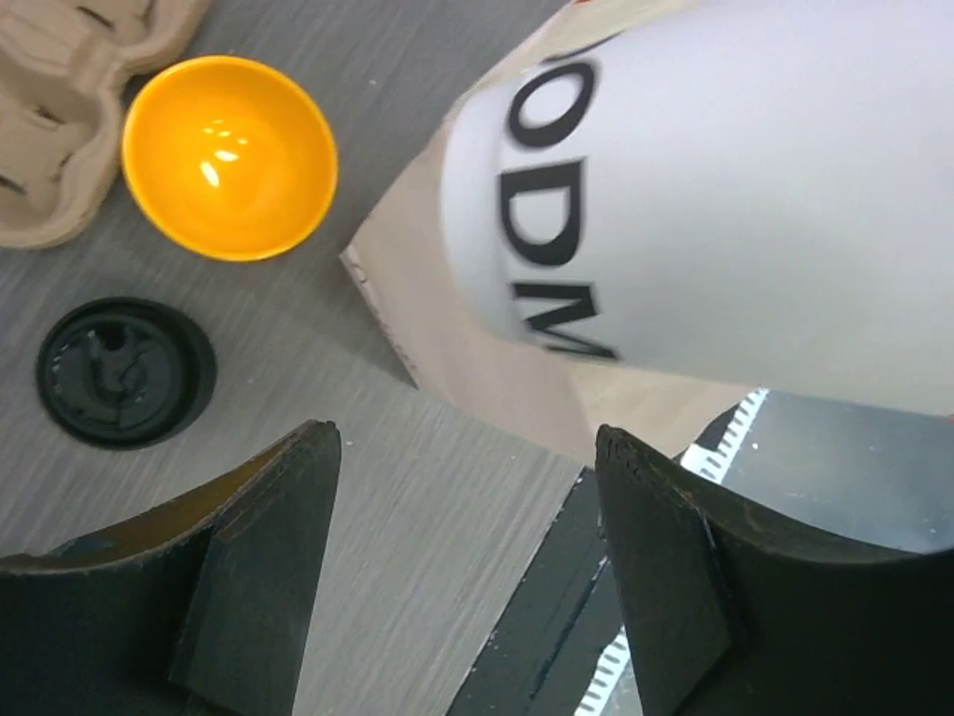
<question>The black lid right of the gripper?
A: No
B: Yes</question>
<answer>A</answer>
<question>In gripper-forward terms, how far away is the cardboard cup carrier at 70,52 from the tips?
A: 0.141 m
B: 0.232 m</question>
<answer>B</answer>
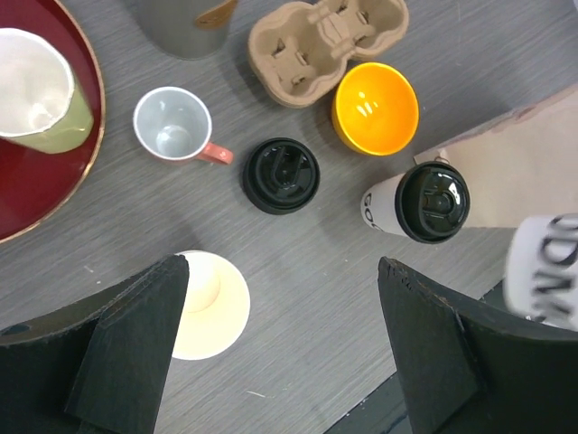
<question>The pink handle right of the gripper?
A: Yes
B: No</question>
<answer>B</answer>
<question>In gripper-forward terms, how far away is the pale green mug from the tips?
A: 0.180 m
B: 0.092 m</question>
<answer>A</answer>
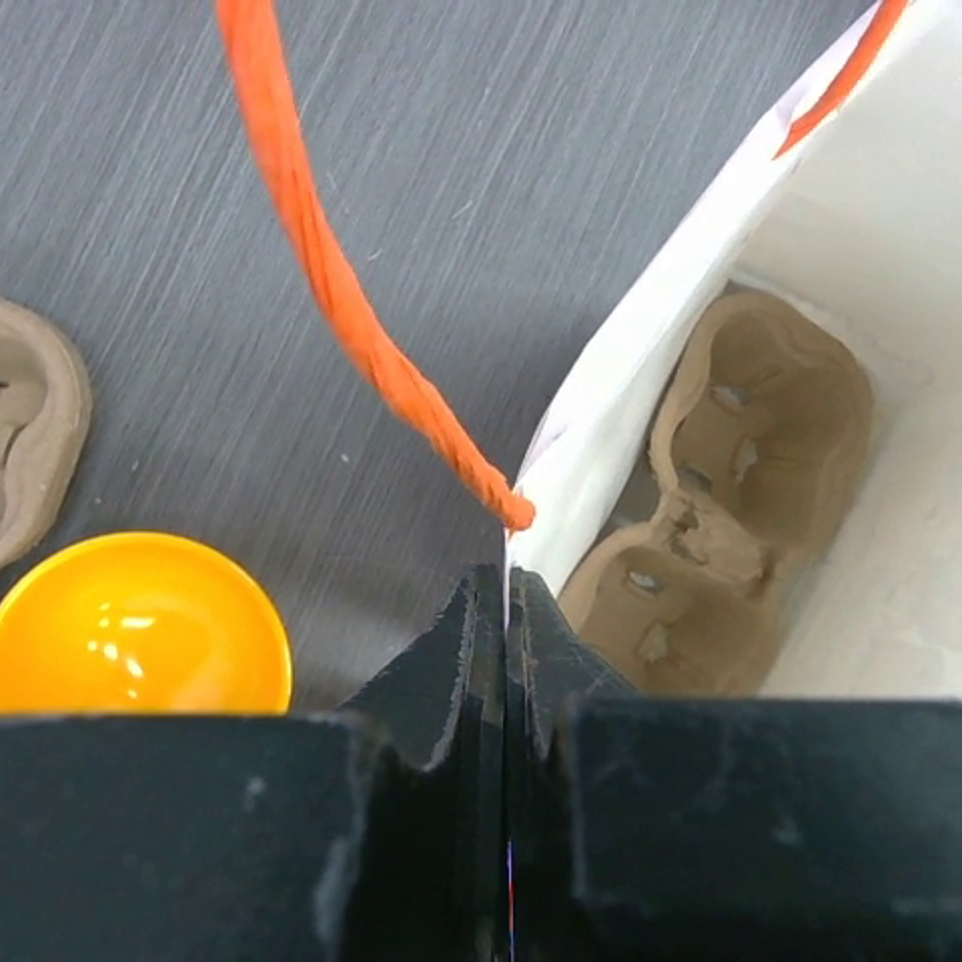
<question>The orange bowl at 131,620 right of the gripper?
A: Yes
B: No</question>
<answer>B</answer>
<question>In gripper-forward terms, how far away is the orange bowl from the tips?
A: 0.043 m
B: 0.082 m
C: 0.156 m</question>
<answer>B</answer>
